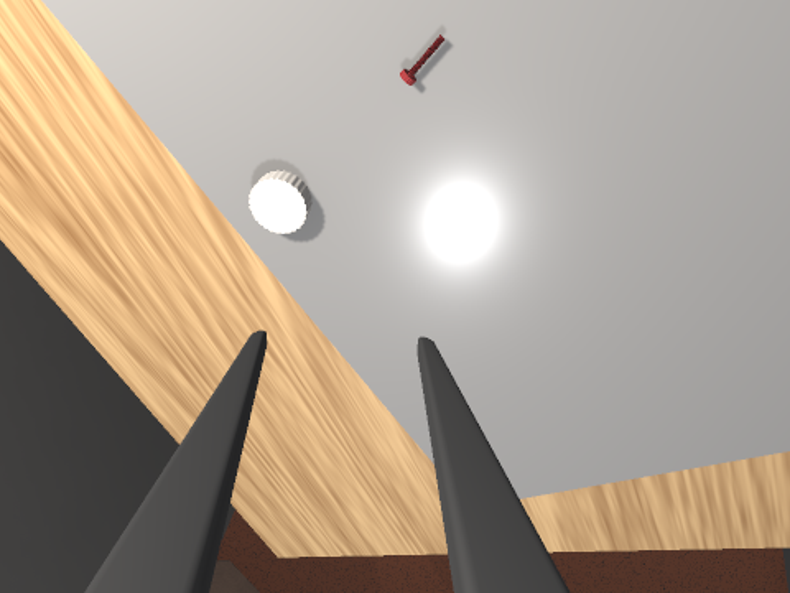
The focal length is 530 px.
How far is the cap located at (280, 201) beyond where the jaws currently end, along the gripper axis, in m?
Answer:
0.234 metres.
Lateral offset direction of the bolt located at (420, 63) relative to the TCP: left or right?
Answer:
Right.
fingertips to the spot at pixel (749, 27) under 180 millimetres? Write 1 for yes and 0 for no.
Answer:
0
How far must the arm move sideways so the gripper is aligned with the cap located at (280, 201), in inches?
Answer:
Left 1.8 inches.
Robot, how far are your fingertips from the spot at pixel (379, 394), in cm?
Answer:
34.6 centimetres.
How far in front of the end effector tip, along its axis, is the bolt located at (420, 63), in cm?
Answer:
21.6 centimetres.
